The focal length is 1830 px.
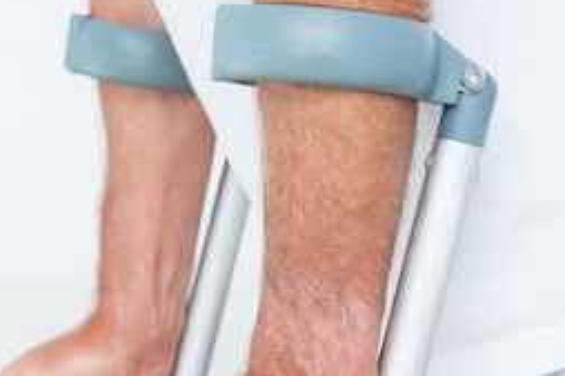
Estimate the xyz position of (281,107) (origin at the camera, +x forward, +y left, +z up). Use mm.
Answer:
(808, 1, 35)

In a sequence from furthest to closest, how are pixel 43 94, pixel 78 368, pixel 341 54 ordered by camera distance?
pixel 43 94 → pixel 78 368 → pixel 341 54

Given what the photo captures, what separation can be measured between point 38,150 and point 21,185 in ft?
0.18

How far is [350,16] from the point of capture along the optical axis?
2.57ft

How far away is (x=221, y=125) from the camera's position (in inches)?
38.2

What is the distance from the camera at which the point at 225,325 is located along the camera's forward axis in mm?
1939

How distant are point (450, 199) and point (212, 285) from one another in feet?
1.01

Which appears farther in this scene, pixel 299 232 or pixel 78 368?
pixel 78 368

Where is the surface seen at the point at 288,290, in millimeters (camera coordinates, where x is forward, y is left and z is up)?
(821, -2, -46)

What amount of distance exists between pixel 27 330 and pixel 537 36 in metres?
1.19

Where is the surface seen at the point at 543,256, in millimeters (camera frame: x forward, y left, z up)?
(887, -126, -33)

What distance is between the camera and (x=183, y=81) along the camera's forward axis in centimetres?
113

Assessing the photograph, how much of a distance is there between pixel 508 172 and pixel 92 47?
34 centimetres

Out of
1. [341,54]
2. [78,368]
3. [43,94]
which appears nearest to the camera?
[341,54]

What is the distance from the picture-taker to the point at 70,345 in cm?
113

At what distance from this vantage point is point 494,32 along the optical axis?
34.5 inches

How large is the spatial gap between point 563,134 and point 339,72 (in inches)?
5.8

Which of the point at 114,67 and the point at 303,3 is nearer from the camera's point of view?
the point at 303,3

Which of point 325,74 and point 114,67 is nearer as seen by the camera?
point 325,74

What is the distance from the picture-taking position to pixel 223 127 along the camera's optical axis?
97cm

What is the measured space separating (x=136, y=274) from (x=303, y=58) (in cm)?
40

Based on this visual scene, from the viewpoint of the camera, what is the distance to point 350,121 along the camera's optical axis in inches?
31.6

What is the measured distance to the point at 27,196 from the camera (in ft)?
8.18
